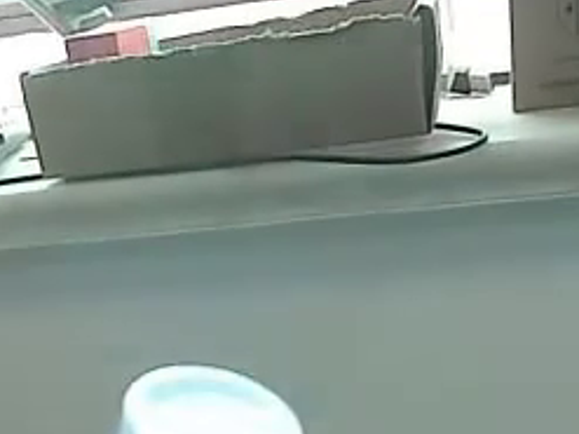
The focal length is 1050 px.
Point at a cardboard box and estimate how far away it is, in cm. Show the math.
Pixel: (341, 73)
Opposite edges: (31, 127), (438, 59)
Apparent size = √((438 - 31)² + (127 - 59)²) = 413 px
True size ≈ 18.4 cm
Depth = focal length · true size / apparent size = 1050 · 18.4 / 413 = 46.8 cm
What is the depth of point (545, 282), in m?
0.481
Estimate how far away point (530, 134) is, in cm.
43.4
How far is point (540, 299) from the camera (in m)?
0.484
